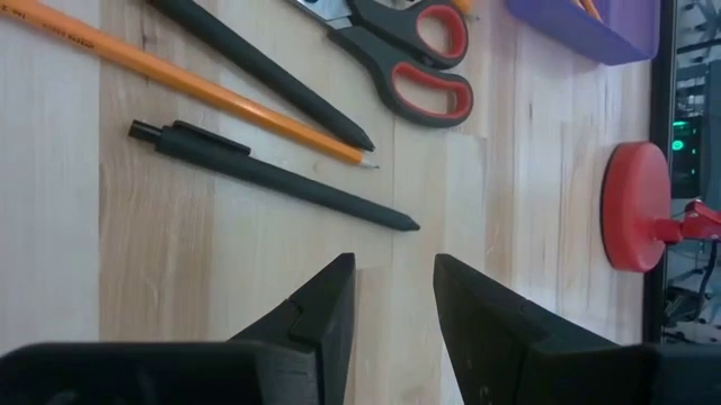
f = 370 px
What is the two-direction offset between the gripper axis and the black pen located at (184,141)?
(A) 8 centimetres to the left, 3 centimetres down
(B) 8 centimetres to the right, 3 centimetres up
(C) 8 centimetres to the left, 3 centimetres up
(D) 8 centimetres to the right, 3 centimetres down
(C) 8 centimetres to the left, 3 centimetres up
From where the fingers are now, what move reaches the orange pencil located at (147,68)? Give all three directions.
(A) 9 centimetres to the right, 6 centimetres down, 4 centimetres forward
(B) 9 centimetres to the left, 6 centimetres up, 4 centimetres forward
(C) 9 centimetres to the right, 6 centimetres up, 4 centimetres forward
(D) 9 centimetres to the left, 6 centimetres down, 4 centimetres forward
(B) 9 centimetres to the left, 6 centimetres up, 4 centimetres forward
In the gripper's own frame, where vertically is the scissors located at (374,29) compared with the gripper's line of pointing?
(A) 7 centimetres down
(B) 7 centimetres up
(B) 7 centimetres up
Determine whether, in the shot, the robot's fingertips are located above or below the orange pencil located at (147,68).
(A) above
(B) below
(B) below
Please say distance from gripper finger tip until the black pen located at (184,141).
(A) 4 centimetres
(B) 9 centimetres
(B) 9 centimetres
